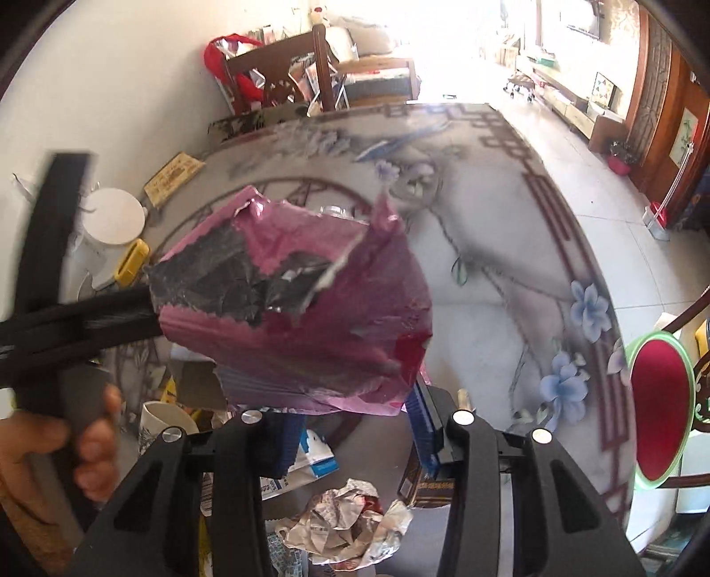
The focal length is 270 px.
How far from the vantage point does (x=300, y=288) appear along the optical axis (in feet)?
0.223

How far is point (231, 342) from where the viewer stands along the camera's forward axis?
6.8 cm

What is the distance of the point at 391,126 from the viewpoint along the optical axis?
0.409 meters

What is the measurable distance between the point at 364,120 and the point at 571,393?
0.531m

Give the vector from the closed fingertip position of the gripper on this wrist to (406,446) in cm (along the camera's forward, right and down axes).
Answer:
(5.7, 3.8, 7.8)

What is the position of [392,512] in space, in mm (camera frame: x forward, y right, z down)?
(134, 23, 137)

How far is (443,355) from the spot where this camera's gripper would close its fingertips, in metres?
0.113

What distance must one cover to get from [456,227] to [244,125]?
706 mm

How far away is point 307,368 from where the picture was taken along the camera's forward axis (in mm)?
73

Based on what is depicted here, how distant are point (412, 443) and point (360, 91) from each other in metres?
2.167

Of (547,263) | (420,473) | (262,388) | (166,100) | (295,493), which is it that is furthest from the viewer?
(166,100)

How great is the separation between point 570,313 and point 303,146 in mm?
471

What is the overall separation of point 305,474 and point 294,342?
0.122 meters

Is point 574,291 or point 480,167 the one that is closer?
point 574,291

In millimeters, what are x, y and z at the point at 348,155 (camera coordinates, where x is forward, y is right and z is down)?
(382, -11, -223)

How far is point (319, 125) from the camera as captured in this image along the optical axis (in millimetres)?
461

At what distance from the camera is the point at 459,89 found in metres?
2.093

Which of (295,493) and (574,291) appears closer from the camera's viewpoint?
(295,493)

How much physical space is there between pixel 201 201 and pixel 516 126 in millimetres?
2403

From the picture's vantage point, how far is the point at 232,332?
0.218 ft

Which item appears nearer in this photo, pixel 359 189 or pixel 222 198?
pixel 359 189

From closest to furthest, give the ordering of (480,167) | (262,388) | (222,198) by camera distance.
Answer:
(262,388), (480,167), (222,198)

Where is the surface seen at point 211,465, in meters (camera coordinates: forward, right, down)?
(0.063, -0.043, 0.050)

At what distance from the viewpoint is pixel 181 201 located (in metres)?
0.440

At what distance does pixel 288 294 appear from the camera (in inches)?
2.67

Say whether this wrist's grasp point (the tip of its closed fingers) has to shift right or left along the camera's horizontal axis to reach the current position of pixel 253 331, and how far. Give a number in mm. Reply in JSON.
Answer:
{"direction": "left", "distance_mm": 27}

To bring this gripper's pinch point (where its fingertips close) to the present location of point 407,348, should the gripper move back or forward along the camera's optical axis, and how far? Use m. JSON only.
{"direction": "back", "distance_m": 0.050}
